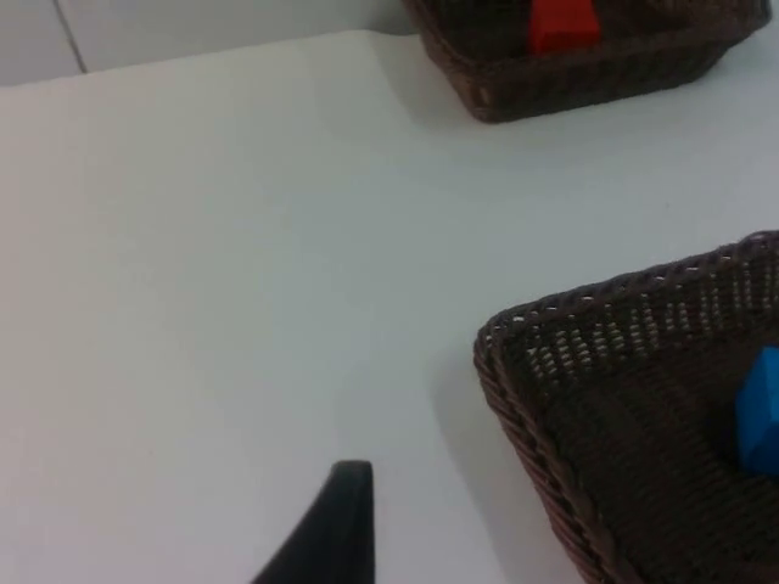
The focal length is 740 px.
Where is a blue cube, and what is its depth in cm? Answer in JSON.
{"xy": [760, 408], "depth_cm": 40.2}
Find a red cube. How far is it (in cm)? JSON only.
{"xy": [564, 26], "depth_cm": 62.3}
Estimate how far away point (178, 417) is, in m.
0.465
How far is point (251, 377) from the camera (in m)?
0.483
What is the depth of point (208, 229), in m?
0.574
